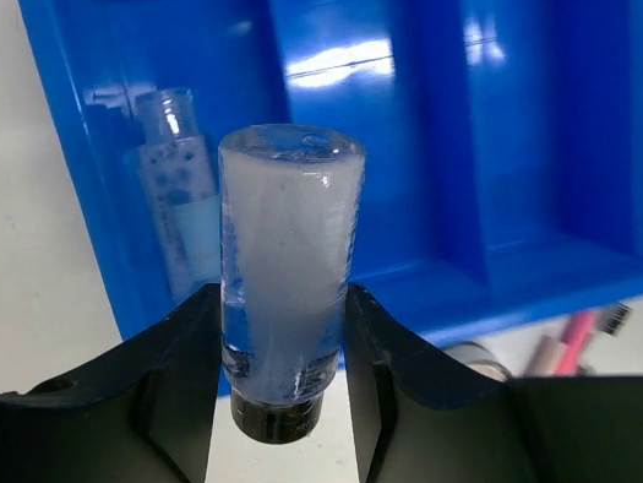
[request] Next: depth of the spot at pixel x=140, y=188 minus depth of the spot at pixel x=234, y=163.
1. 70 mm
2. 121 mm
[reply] 2
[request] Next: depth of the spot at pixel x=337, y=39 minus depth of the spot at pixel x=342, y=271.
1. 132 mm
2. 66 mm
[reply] 1
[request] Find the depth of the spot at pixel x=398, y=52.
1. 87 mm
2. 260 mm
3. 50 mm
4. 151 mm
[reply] 2
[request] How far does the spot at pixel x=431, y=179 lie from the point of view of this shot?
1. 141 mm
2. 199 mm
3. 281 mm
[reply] 3
